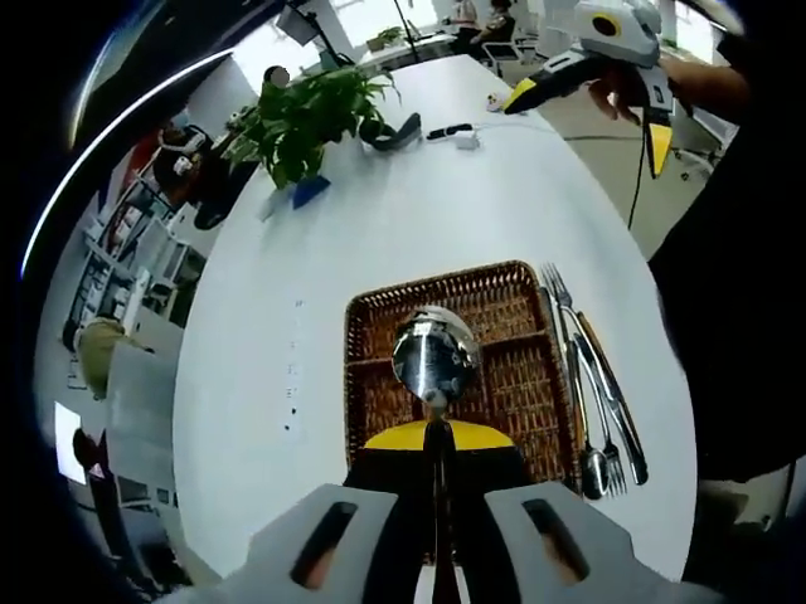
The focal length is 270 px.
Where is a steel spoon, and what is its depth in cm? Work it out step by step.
Location: (432, 355)
Edges: (404, 325), (465, 385)
Size in pixels = √((465 - 404)² + (385 - 325)²) = 86 px
Actual size ≈ 4.6 cm
Distance = focal length · actual size / size in pixels = 270 · 4.6 / 86 = 14.4 cm
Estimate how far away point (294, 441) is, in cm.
34.5
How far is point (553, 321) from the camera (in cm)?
31.8
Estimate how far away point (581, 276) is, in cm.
33.2
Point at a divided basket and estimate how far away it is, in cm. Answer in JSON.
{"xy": [504, 295], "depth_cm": 34.8}
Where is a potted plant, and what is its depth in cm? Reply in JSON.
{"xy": [307, 118], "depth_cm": 38.6}
